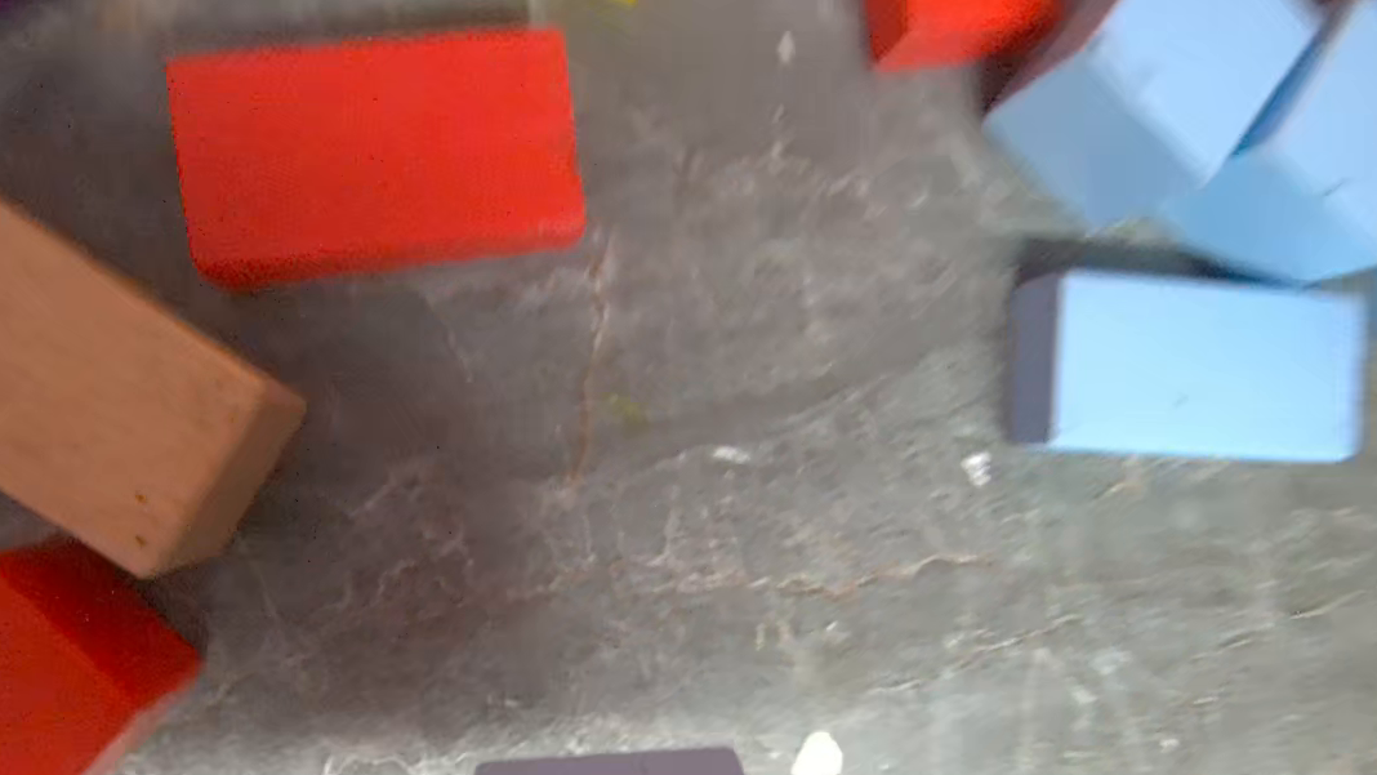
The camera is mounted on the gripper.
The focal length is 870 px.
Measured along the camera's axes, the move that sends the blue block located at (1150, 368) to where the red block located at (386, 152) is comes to 12.8 centimetres to the left, 2.8 centimetres up and 2.0 centimetres back.
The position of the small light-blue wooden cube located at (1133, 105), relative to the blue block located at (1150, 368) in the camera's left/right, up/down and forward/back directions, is 1.3 centimetres to the left, 3.6 centimetres up and 1.7 centimetres back.
